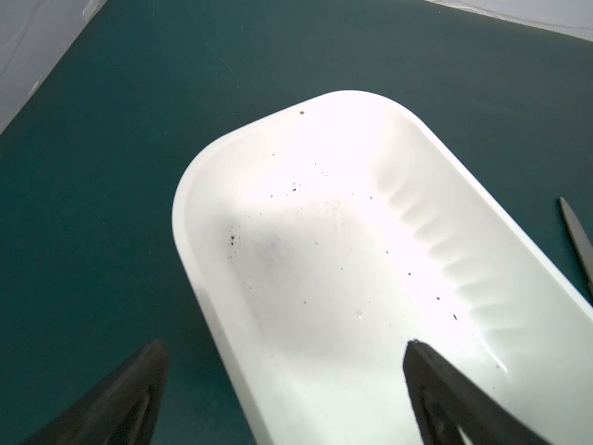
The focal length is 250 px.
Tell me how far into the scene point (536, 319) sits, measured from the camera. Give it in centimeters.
15.2 cm
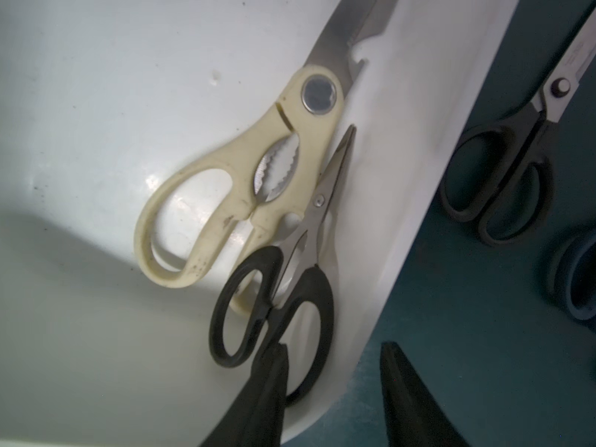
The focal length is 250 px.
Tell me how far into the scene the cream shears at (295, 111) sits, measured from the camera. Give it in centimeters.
11.5 cm
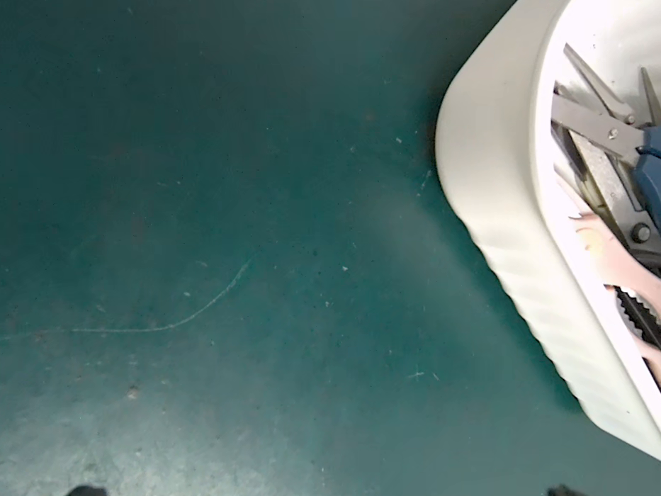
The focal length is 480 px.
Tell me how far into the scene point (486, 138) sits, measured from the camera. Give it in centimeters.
16.8 cm
